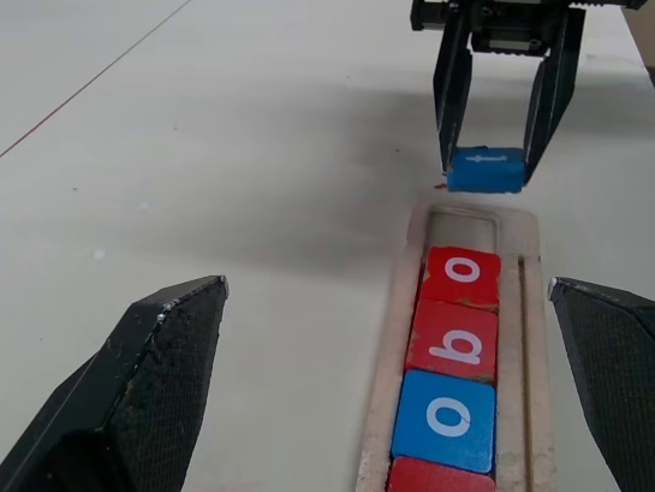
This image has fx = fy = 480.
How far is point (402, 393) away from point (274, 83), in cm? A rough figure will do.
25 centimetres
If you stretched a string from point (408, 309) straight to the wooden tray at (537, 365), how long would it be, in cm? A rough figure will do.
5 centimetres
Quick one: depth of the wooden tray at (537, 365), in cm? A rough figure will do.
16 centimetres
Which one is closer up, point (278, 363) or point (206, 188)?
Point (278, 363)
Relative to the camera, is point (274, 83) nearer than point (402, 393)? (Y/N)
N
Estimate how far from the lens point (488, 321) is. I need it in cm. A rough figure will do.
17 centimetres
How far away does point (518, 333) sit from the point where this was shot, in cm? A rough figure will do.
17 centimetres
